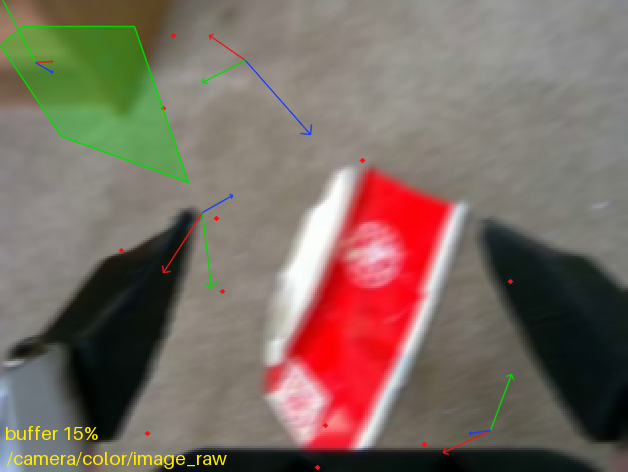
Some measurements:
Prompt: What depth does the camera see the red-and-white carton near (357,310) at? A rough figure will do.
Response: 233 mm

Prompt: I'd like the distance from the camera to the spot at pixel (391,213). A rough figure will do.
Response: 248 mm

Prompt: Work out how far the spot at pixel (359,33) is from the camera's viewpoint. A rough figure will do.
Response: 317 mm

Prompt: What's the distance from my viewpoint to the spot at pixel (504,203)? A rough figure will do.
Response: 231 mm

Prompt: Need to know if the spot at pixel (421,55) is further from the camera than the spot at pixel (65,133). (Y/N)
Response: N

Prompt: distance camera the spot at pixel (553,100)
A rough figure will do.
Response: 247 mm

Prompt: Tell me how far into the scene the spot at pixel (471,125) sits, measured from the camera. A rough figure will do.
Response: 256 mm

